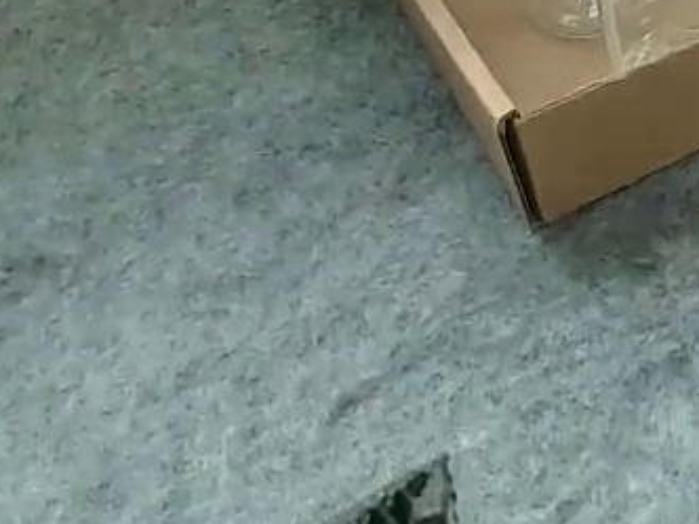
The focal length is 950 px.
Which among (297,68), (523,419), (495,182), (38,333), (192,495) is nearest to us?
(523,419)

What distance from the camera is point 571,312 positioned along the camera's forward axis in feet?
0.737

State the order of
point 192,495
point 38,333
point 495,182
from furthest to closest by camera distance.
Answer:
point 38,333 → point 495,182 → point 192,495

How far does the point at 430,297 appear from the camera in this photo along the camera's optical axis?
0.793 feet

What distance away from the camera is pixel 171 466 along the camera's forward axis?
0.241 m

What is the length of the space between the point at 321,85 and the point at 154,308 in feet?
0.281

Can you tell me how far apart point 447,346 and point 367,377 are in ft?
0.070

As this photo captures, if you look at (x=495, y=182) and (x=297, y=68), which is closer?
(x=495, y=182)

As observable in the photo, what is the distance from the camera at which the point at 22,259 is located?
30.1cm

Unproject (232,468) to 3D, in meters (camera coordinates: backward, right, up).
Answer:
(-0.234, -0.028, -0.050)

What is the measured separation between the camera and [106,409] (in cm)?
25.8

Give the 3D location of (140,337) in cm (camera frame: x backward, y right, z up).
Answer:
(-26.8, -5.7, -2.1)

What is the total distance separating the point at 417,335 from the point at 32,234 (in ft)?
0.440

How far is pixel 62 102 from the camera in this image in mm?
338

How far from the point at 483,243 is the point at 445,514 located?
0.453 ft

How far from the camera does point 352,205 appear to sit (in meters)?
0.269

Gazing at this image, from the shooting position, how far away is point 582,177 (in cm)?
23.0

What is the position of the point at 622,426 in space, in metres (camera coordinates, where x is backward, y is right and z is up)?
(-0.204, 0.060, -0.036)

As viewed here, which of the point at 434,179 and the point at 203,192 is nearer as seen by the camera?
the point at 434,179

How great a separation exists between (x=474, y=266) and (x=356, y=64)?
8.9 centimetres

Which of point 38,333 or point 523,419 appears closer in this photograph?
point 523,419

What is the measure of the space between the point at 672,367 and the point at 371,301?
8.0 centimetres

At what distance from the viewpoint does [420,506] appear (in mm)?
115
